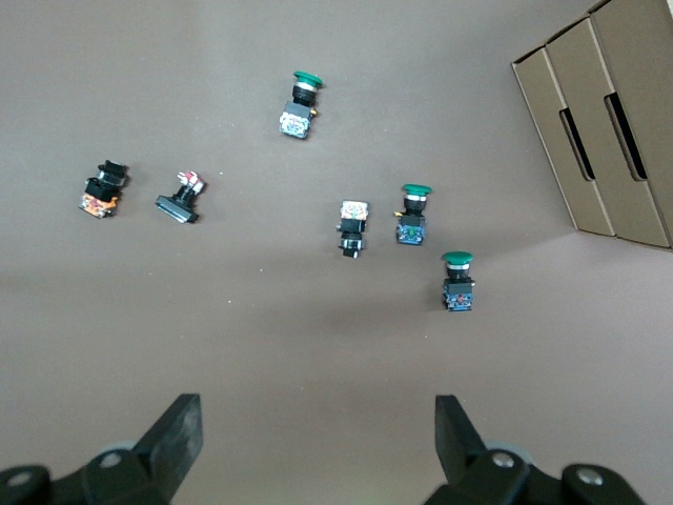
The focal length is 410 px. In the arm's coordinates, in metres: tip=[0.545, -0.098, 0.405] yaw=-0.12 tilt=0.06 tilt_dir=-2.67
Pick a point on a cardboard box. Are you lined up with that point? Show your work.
Cardboard box: pixel (605, 126)
Going straight down, the gripper lands at: (342, 253)
Offset right in the picture ≈ 0.268 m
Offset up in the picture ≈ 0.145 m
Picture right, in the arm's axes = (cos(yaw), sin(yaw)) = (cos(-0.12), sin(-0.12)) = (0.993, -0.120)
Picture up, in the arm's axes = (-sin(yaw), cos(yaw)) = (0.120, 0.993)
Move = offset right · picture right + offset up · picture up = 0.268 · (0.993, -0.120) + 0.145 · (0.120, 0.993) = (0.284, 0.112) m
Goal = tip + move = (0.545, -0.098) + (0.284, 0.112) = (0.829, 0.014) m
Length of the move = √(0.284² + 0.112²) = 0.305 m
Lined up (within 0.02 m)? 0.305 ≥ 0.02, so no
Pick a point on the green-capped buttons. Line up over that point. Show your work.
Green-capped buttons: pixel (460, 280)
Going straight down, the gripper lands at: (342, 253)
Offset right in the picture ≈ 0.160 m
Offset up in the picture ≈ -0.037 m
Picture right, in the arm's axes = (cos(yaw), sin(yaw)) = (cos(-0.12), sin(-0.12)) = (0.993, -0.120)
Picture up, in the arm's axes = (-sin(yaw), cos(yaw)) = (0.120, 0.993)
Move = offset right · picture right + offset up · picture up = 0.160 · (0.993, -0.120) + (-0.037) · (0.120, 0.993) = (0.154, -0.056) m
Goal = tip + move = (0.545, -0.098) + (0.154, -0.056) = (0.699, -0.154) m
Length of the move = √(0.154² + (-0.056)²) = 0.164 m
Lined up already (within 0.02 m)? 0.164 ≥ 0.02, so no
